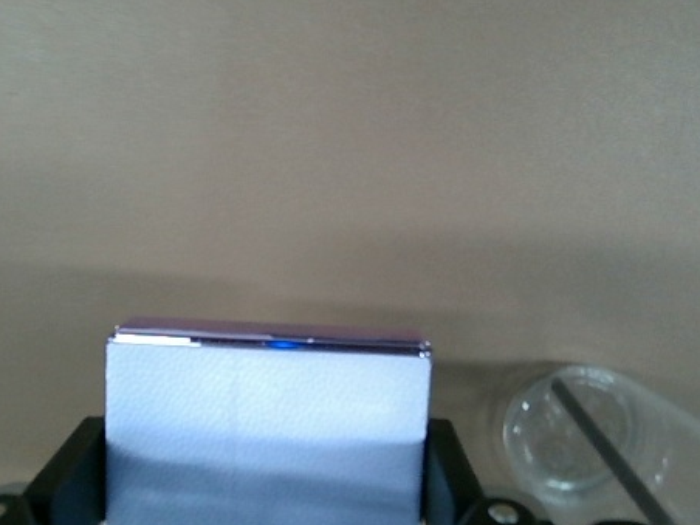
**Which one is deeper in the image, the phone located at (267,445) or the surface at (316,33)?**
The surface at (316,33)

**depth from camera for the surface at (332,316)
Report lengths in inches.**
9.9 in

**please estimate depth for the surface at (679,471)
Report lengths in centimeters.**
27.2 cm

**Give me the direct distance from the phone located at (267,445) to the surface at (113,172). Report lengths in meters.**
0.145 m

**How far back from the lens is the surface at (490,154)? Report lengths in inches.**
9.5 in

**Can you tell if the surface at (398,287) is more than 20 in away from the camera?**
No

